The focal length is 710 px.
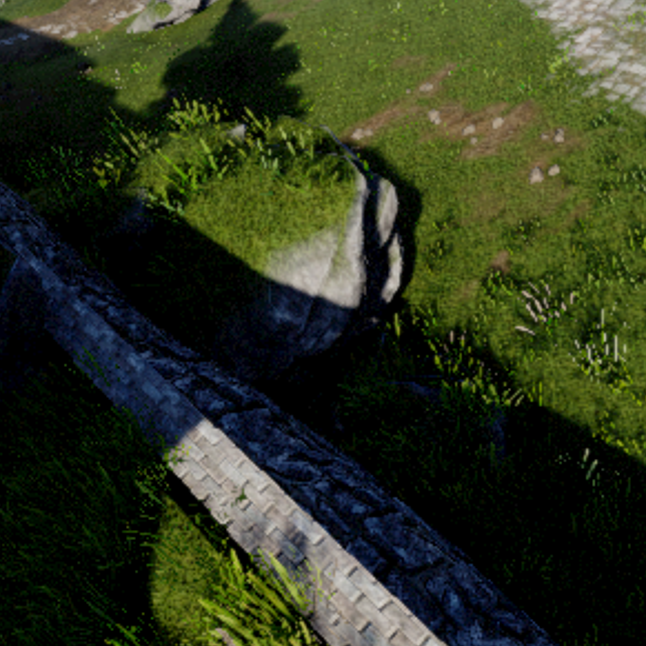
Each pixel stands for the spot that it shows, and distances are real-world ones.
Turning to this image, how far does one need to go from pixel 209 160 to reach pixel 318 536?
8420 mm

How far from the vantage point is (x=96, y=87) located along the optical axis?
24.6m

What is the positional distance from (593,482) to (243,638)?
18.6 feet

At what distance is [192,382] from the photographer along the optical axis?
8.33m

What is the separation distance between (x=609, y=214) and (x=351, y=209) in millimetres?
5167

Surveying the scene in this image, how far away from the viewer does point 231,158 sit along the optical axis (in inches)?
474

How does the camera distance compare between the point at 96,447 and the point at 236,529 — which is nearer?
the point at 236,529

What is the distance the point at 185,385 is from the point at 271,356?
2.52 meters

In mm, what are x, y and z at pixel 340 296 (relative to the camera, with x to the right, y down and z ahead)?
(310, -316, 10495)

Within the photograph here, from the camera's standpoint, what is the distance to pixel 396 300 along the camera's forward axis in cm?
1378

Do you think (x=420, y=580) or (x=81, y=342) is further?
(x=81, y=342)

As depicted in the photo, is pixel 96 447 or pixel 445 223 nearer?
pixel 96 447

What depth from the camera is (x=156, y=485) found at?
6.10 meters

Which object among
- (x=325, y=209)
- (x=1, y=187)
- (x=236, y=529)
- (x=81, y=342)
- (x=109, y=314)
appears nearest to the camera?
(x=236, y=529)

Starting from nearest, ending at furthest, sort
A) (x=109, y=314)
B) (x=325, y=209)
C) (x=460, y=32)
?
(x=109, y=314) → (x=325, y=209) → (x=460, y=32)

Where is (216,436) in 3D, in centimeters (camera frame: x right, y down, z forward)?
(-87, 99, 608)

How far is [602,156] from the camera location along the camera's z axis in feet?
45.7

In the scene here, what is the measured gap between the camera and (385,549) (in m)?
5.85

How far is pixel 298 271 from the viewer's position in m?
10.4

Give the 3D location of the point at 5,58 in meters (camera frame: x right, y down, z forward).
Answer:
(-11.55, -9.48, 30.76)

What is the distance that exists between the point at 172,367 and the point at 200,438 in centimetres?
258

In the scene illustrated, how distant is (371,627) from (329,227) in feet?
23.5

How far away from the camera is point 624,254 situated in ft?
39.3
